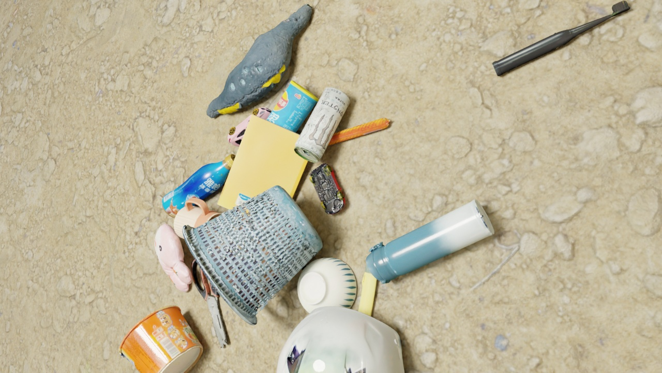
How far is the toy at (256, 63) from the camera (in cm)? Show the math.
Endpoints: (309, 5), (225, 114)
Real size: about 31.1 cm
Size in pixels = sqrt((309 - 225)^2 + (114 - 5)^2) = 138 px
Focal length: about 470 px
Distance = focal length * real size / size in pixels = 470 * 31.1 / 138 = 105.9 cm
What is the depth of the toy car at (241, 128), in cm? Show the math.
Endpoints: (229, 142), (265, 107)
Real size: about 11.2 cm
Size in pixels = sqrt((265 - 229)^2 + (142 - 107)^2) = 50 px
Distance = focal length * real size / size in pixels = 470 * 11.2 / 50 = 105.3 cm
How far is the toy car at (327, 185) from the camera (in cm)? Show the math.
Endpoints: (318, 166), (338, 212)
Real size: about 10.0 cm
Size in pixels = sqrt((338 - 318)^2 + (212 - 166)^2) = 50 px
Distance = focal length * real size / size in pixels = 470 * 10.0 / 50 = 94.0 cm
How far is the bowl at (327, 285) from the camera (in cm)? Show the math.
Endpoints: (297, 285), (357, 285)
Real size: about 11.3 cm
Size in pixels = 357 - 297 = 60 px
Distance = focal length * real size / size in pixels = 470 * 11.3 / 60 = 88.5 cm
